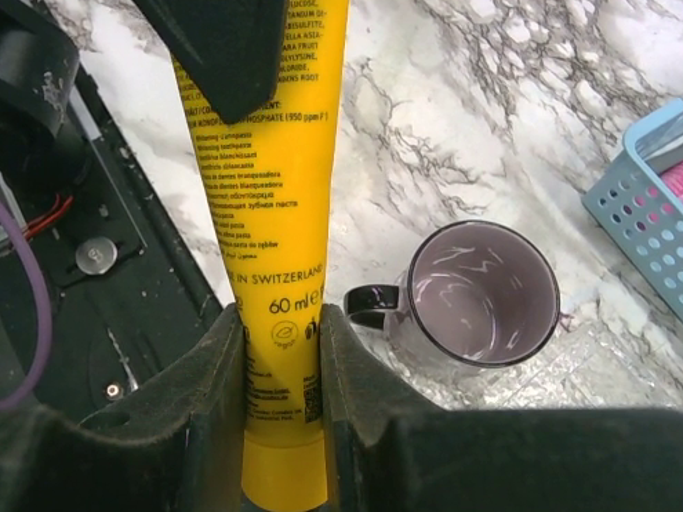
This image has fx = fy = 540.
[request] What depth does the camera see the spot at [233, 181] at in mm? Just the number.
[reply] 113
[request] What depth does the camera see the spot at [478, 203] at in mm? Just the number.
[reply] 440
[request] What depth does the camera see the spot at [498, 389] at in mm? Just the number.
[reply] 390
[request] What depth does the camera see the spot at [490, 273] at in mm? Just the number.
[reply] 370
[request] What depth does the camera see the spot at [195, 193] at in mm? Just the number.
[reply] 423
